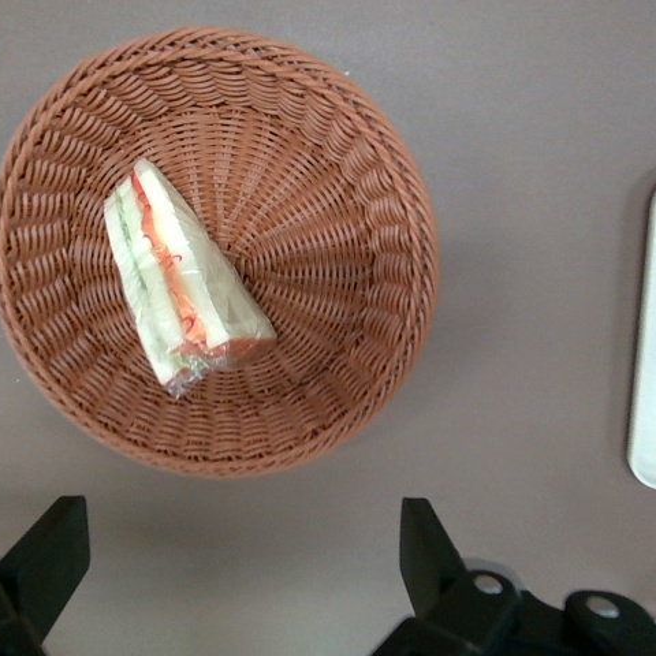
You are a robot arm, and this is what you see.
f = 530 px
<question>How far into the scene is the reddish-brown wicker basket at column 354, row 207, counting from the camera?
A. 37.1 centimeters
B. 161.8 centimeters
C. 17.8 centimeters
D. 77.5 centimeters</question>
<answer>A. 37.1 centimeters</answer>
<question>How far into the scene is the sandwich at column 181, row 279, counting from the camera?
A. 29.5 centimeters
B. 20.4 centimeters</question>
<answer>A. 29.5 centimeters</answer>
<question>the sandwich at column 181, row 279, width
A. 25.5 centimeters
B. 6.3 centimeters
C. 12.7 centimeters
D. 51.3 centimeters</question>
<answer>B. 6.3 centimeters</answer>
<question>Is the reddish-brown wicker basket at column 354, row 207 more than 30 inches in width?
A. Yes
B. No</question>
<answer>B. No</answer>
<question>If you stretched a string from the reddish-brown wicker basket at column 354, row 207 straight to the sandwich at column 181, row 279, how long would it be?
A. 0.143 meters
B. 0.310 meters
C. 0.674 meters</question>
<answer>A. 0.143 meters</answer>
